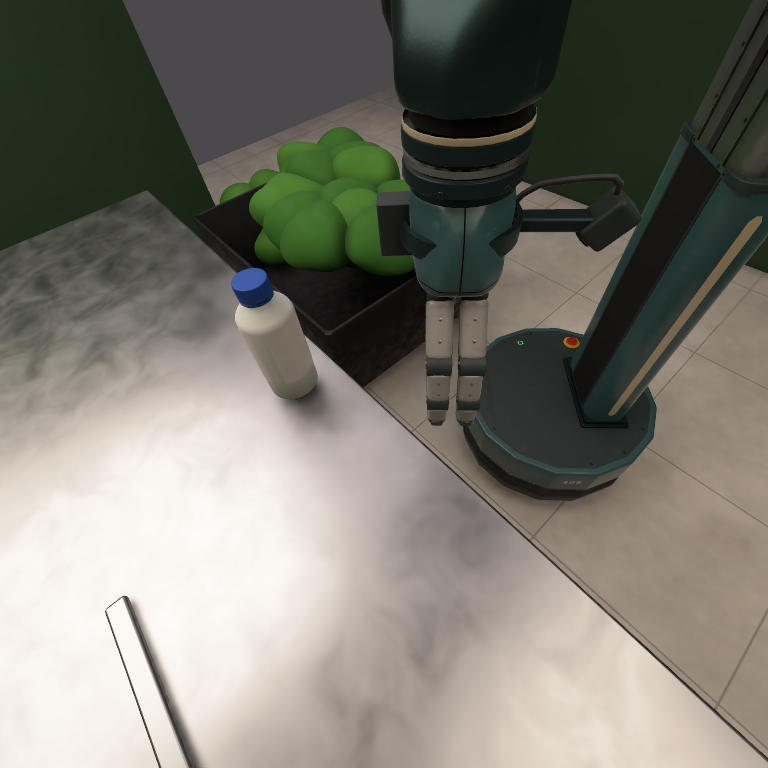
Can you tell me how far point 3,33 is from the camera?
4.154 ft

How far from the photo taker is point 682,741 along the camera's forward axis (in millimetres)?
250

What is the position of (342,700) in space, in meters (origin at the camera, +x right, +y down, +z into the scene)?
(-0.030, 0.228, 0.277)

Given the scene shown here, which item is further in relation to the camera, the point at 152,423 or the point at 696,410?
the point at 696,410

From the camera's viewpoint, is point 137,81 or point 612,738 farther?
point 137,81

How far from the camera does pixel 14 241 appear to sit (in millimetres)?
1578

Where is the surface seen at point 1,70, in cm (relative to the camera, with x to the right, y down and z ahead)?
(-130.2, -106.7, 130.7)

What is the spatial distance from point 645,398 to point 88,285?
1317 millimetres

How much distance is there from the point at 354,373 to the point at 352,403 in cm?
96.0

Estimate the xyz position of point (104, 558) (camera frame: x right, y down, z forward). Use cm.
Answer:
(-25.5, 15.9, 35.1)

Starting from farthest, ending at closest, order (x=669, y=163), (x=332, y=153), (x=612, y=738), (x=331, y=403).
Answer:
(x=332, y=153) → (x=669, y=163) → (x=331, y=403) → (x=612, y=738)

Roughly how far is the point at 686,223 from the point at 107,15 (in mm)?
1996

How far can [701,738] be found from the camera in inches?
9.84

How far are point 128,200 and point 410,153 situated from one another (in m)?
0.83

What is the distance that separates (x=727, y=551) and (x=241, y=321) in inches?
54.82

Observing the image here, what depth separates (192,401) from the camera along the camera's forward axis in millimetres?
450

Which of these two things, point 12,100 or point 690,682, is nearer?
point 690,682

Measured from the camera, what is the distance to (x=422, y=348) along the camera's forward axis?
1.59 m

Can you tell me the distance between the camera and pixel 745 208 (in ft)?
1.82

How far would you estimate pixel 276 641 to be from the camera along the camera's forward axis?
301mm

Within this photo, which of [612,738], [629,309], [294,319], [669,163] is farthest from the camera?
[629,309]

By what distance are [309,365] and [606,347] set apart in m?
0.81

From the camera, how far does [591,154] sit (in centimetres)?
194.1
